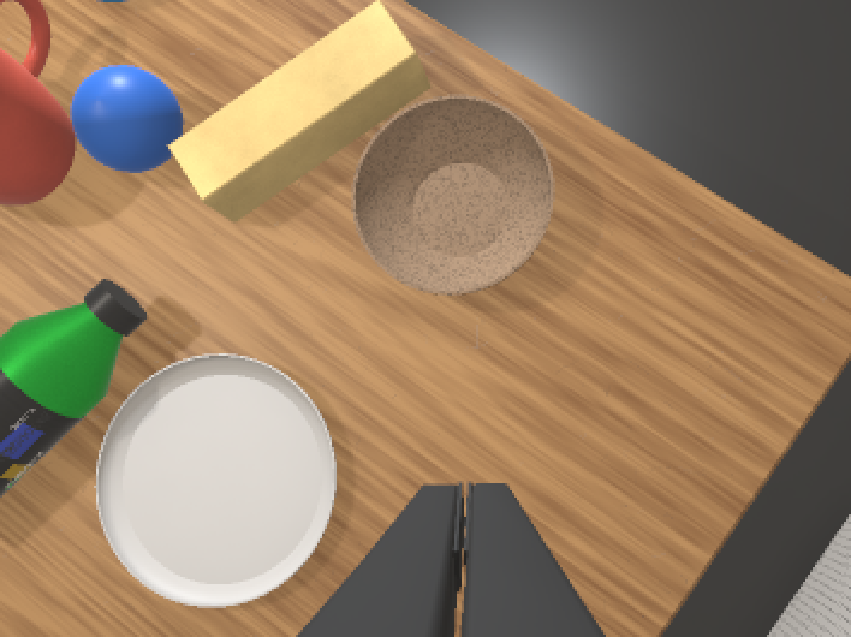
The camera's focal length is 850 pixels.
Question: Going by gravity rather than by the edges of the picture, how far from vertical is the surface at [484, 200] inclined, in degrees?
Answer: 90 deg

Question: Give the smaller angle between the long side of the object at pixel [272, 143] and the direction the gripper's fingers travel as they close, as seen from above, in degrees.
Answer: 33 deg

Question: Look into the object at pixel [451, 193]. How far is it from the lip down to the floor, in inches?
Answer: 1 inch

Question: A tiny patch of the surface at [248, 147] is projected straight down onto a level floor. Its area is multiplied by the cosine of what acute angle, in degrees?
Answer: 1 deg

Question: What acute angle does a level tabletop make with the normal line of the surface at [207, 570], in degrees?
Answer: 89 deg

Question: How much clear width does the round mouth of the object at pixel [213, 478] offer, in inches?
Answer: 5 inches

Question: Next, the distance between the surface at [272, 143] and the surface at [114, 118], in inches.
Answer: 3 inches

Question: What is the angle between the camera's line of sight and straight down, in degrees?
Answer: 15 deg

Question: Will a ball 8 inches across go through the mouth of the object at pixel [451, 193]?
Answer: No

